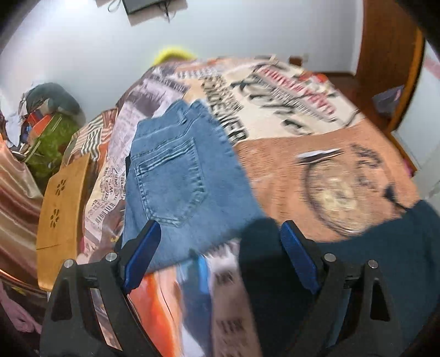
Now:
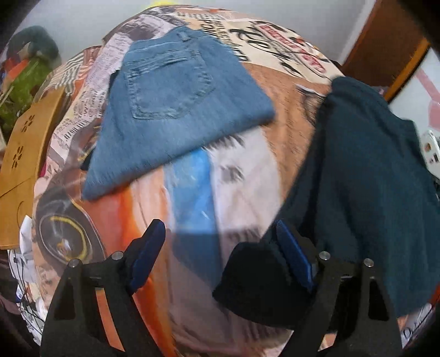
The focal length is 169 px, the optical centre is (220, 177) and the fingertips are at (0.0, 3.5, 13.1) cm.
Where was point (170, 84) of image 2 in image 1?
[172, 186]
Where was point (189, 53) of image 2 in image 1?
[186, 144]
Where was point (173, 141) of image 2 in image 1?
[178, 249]
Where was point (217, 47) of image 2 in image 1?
[210, 135]
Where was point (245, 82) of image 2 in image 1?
[233, 185]
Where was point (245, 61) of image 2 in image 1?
[242, 139]
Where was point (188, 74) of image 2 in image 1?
[185, 177]
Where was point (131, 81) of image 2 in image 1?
[140, 179]
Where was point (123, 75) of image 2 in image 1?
[133, 171]
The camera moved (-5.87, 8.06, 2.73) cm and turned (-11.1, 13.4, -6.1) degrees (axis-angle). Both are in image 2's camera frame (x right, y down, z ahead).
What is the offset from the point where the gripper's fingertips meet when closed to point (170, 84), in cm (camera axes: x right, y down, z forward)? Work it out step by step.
In image 1: (172, 186)
Lens distortion: too large to triangulate
Depth ≈ 18.4 cm
Right of the camera ≈ -6.3 cm
Down from the camera ≈ -11.8 cm
Offset = (right, down, depth) - fingertips = (-6.3, -11.8, 18.4) - (0.0, 3.5, 13.1) = (-6.3, -15.3, 5.3) cm
Would closing now pinch that exact spot? no
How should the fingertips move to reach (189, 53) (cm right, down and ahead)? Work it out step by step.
In image 1: (186, 144)
Lens distortion: too large to triangulate
Depth ≈ 20.6 cm
Right of the camera ≈ -4.8 cm
Down from the camera ≈ -19.2 cm
Offset = (right, down, depth) - fingertips = (-4.8, -19.2, 20.6) - (0.0, 3.5, 13.1) = (-4.8, -22.7, 7.5) cm
Would closing now pinch that exact spot? no
